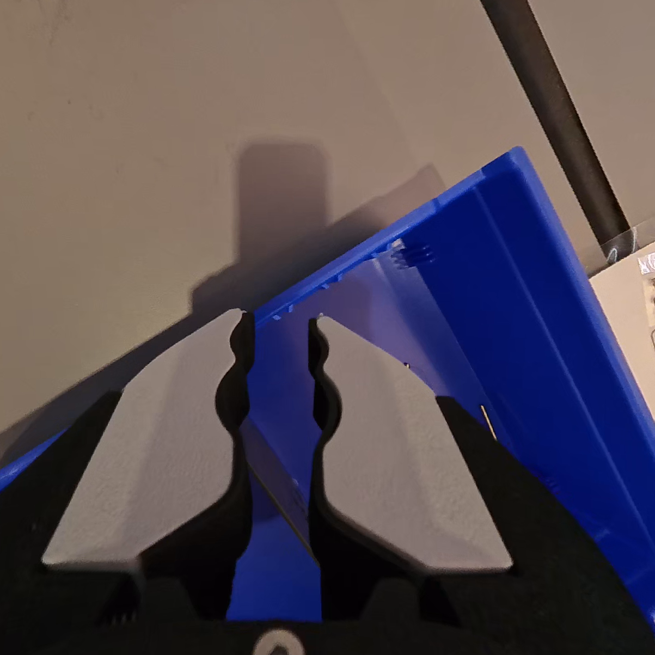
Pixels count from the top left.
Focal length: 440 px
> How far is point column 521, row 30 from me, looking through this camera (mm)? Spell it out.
Two hundred sixty-five millimetres
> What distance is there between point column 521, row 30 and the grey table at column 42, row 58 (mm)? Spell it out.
Two hundred fifty-three millimetres
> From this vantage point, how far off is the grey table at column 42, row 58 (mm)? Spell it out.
Two hundred thirteen millimetres
